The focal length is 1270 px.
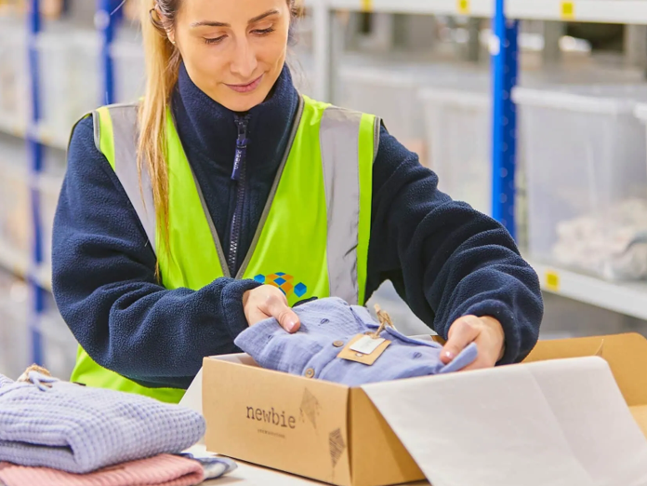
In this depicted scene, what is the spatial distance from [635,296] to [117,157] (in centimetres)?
114

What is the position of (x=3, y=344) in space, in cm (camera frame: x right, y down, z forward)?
(-135, 43, 529)

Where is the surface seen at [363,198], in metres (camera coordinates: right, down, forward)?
(0.06, -0.07, 1.89)

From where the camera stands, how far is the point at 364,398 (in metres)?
1.28

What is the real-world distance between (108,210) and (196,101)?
210 millimetres

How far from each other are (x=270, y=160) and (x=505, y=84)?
3.39ft

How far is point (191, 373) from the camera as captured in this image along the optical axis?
1673 mm

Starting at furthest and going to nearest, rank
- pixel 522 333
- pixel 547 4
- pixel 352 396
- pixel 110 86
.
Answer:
pixel 110 86, pixel 547 4, pixel 522 333, pixel 352 396

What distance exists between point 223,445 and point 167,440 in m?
0.13

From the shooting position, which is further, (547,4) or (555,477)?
(547,4)

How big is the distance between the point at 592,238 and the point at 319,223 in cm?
96

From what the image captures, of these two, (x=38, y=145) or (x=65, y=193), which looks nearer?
(x=65, y=193)

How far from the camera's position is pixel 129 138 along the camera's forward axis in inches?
73.4

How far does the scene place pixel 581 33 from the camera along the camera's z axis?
3.72 metres

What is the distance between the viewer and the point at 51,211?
15.3 ft

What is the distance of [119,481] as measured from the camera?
1308 millimetres

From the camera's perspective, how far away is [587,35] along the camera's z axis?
3.72m

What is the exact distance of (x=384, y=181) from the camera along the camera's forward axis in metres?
1.90

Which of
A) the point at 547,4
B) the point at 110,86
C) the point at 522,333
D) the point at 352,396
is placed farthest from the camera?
the point at 110,86

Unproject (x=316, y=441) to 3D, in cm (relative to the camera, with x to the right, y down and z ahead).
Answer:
(-1, 21, 134)

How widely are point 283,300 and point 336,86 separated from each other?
5.94 ft

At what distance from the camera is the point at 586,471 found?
138cm

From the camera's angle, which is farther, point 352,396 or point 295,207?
point 295,207
